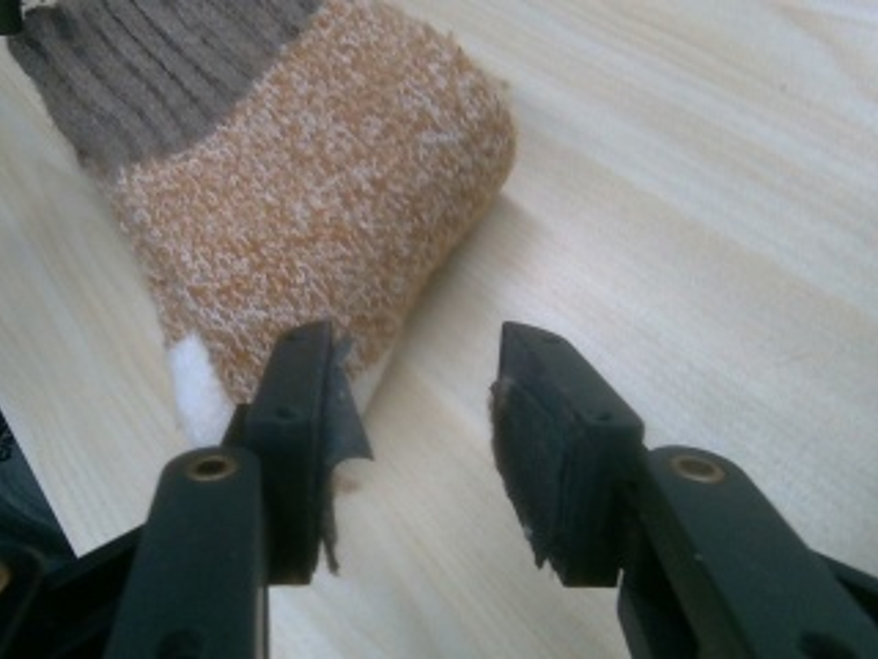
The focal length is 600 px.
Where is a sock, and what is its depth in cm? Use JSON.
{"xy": [286, 130], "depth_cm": 14.8}
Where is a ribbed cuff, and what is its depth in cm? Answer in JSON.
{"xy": [141, 67], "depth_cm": 16.5}
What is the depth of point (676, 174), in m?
0.164
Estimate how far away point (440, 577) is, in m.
0.146
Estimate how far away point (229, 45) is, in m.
0.161
